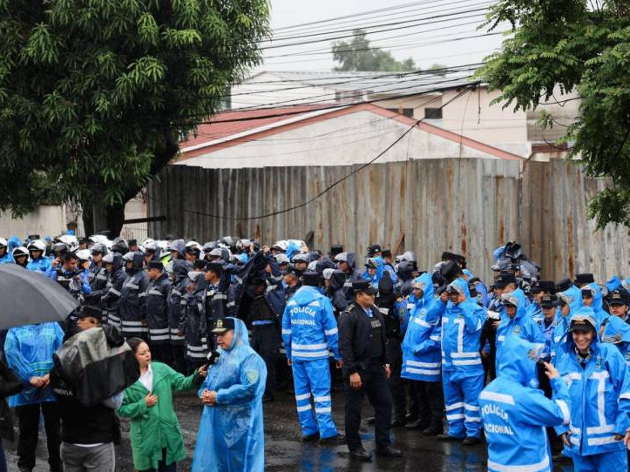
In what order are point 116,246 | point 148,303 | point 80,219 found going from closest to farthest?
point 148,303, point 116,246, point 80,219

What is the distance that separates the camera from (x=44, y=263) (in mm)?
22897

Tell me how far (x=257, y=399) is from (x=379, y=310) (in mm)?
4529

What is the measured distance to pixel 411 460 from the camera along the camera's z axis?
42.0 ft

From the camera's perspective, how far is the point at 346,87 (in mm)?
43860

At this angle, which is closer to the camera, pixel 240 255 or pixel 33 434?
pixel 33 434

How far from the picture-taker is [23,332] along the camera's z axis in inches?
477

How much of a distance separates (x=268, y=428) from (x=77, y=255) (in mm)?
8344

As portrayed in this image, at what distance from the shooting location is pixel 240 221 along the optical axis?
27451mm

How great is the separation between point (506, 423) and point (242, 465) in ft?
8.86

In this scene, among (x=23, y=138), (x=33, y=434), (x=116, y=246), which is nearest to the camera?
(x=33, y=434)

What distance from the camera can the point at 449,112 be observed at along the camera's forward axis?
41326 millimetres

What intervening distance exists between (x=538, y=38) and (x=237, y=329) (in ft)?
19.8

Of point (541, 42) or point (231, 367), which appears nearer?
point (231, 367)

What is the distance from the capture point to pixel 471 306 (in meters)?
13.6

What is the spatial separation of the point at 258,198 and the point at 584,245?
33.7 ft

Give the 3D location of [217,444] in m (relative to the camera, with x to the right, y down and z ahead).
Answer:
(-0.85, 1.81, 9.85)

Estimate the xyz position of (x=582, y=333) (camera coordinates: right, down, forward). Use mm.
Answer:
(2174, 796, 9090)

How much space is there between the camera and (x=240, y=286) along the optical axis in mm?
17028

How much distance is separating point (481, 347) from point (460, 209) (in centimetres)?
697

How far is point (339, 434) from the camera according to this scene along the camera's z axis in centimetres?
1425

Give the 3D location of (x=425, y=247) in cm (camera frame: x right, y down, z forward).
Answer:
(212, 22, 2161)
